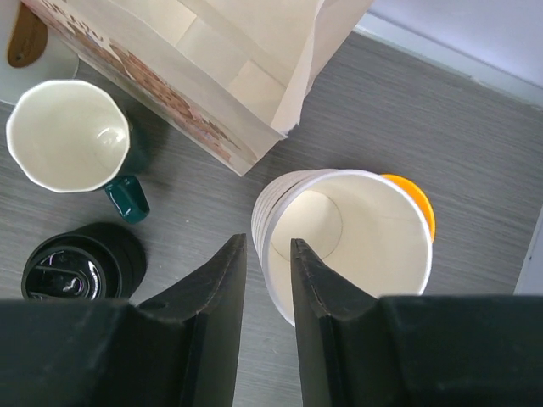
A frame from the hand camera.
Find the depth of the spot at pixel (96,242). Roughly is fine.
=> Approx. 12 inches.
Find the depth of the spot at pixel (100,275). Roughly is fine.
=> Approx. 11 inches.
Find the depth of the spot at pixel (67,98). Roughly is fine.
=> Approx. 10 inches.
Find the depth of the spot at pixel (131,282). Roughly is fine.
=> Approx. 13 inches.
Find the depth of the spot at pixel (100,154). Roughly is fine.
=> Approx. 13 inches.
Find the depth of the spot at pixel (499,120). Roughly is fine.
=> Approx. 16 inches.
